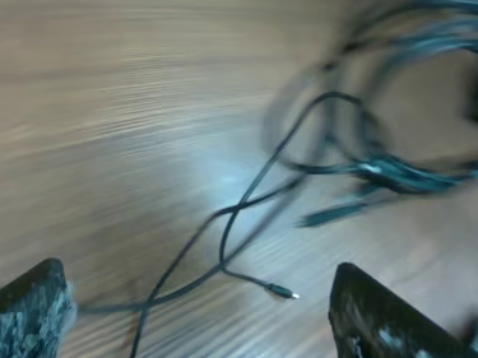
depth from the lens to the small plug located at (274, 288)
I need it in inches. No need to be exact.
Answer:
approximately 15 in
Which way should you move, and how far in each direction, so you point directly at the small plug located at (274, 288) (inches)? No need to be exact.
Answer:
right: 3 in / down: 8 in
